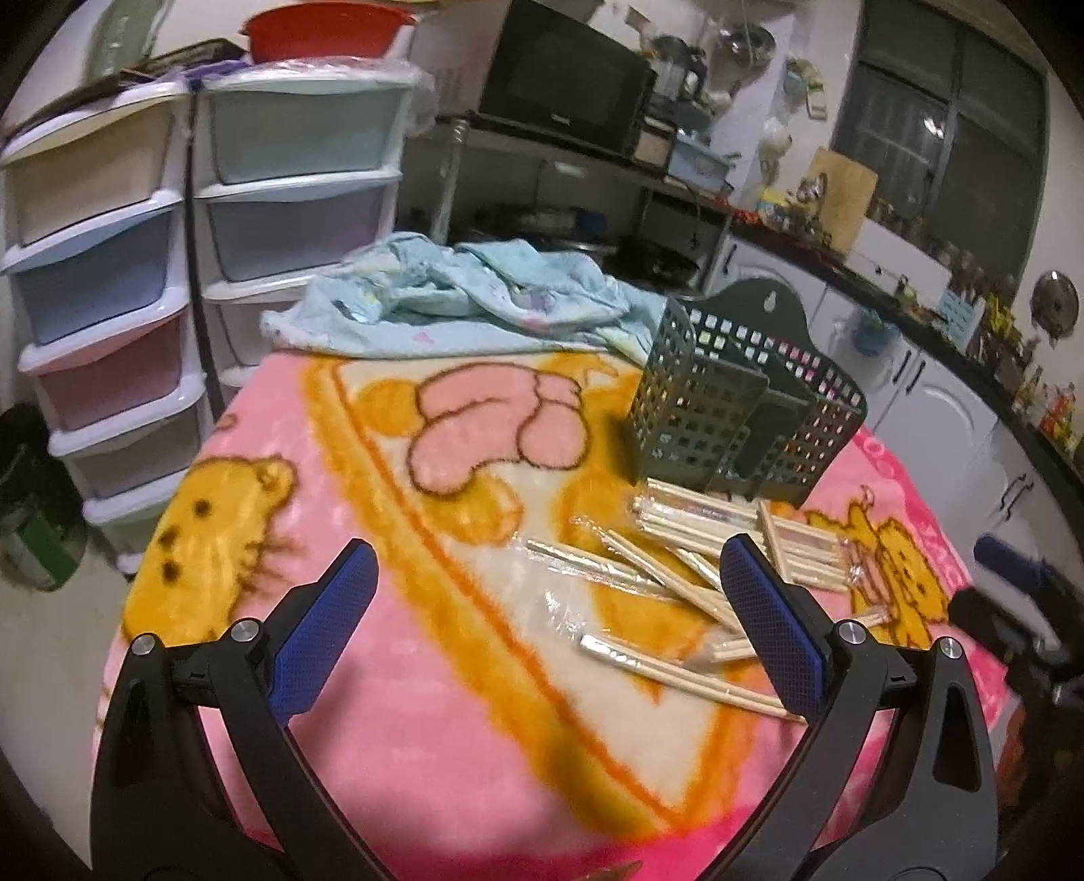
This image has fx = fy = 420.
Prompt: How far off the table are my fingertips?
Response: 8.9 cm

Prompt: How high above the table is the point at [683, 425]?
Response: 5.4 cm

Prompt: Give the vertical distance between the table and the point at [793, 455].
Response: 5.1 cm

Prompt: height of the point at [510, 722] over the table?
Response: 0.0 cm

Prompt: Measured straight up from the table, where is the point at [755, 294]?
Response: 14.3 cm

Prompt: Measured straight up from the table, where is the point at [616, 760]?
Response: 0.0 cm

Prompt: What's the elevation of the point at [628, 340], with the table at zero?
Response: 1.9 cm

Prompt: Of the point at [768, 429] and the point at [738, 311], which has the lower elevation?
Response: the point at [768, 429]

